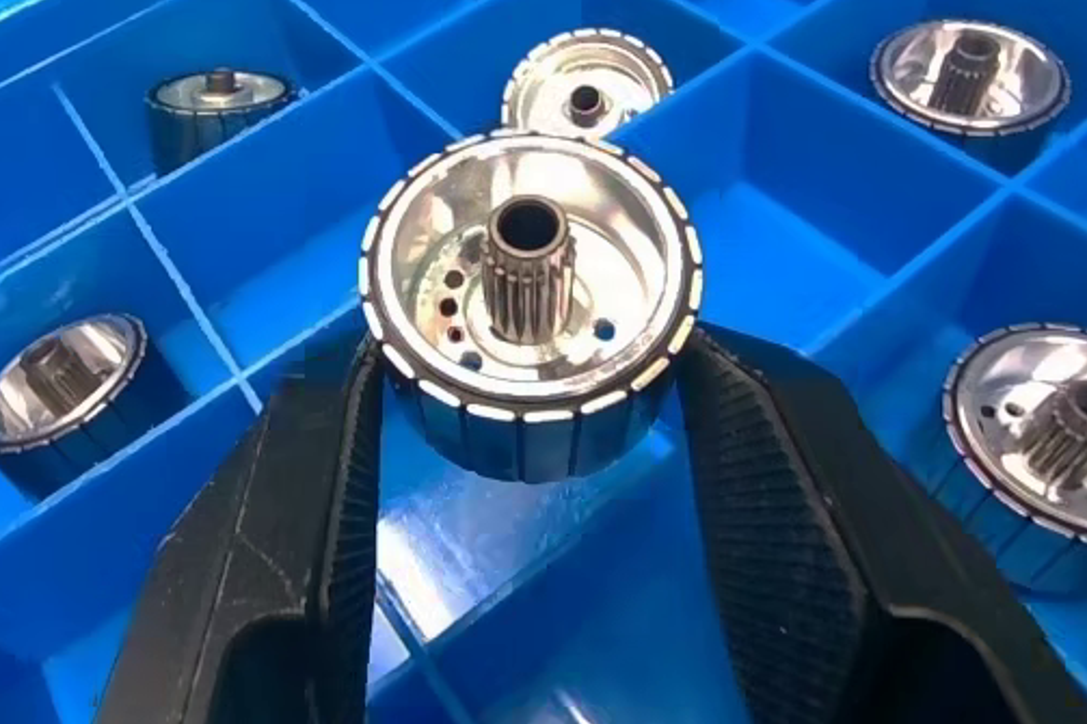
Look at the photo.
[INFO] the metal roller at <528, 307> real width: 4 centimeters
